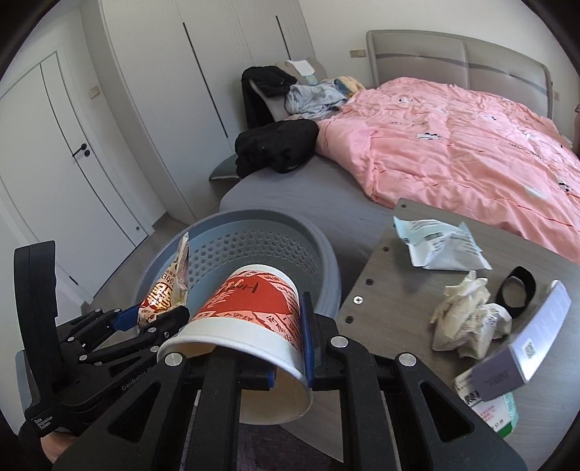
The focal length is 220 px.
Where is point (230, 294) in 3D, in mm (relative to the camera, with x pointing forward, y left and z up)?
(102, 29, -25)

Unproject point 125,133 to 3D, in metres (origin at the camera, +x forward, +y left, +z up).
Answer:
(1.117, 1.174, 0.780)

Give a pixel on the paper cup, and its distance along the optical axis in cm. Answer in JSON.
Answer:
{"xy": [254, 312], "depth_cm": 8.6}

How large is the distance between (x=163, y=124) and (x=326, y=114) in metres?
1.004

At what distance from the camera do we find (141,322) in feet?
0.537

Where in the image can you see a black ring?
(517, 292)

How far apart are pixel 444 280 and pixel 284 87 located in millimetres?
1544

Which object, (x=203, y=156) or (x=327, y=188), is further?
(x=203, y=156)

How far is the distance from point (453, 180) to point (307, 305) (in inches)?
22.21

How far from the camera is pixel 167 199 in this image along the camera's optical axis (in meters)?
1.504

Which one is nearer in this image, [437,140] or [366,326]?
[366,326]

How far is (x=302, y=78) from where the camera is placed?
1.461m

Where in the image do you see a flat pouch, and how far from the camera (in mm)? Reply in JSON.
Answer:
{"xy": [440, 246], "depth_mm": 182}

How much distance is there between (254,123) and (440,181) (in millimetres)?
1356

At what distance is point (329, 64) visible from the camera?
1.859 meters

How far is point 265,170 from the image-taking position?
781 mm

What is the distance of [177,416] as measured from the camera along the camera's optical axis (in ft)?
0.146

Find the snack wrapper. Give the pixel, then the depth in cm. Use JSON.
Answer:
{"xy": [170, 286], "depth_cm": 19.3}

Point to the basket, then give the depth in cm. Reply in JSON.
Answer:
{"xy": [319, 250], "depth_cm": 23.3}

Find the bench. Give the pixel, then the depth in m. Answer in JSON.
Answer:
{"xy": [392, 304], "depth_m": 0.191}

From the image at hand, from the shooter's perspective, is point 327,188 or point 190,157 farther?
point 190,157

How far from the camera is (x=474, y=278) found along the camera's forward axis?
0.144m

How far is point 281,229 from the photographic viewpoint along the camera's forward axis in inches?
12.18
